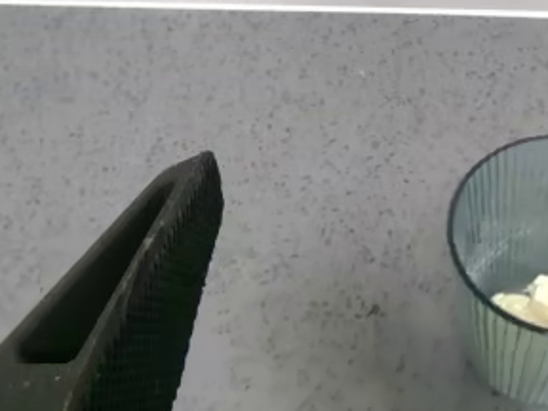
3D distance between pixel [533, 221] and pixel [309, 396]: 5.4 in
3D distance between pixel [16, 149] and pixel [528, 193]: 13.9 in
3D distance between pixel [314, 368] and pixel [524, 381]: 4.3 in
